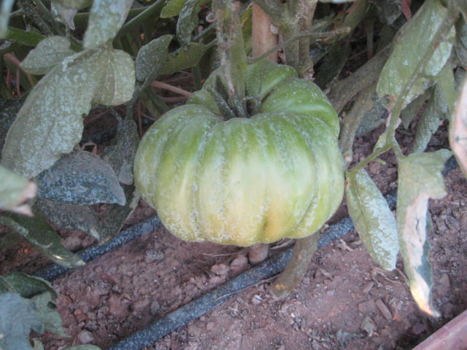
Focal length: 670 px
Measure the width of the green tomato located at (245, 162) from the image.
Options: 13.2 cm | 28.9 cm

13.2 cm

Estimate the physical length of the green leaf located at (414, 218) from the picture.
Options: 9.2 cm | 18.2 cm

9.2 cm

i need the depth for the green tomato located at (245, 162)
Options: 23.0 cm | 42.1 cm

42.1 cm

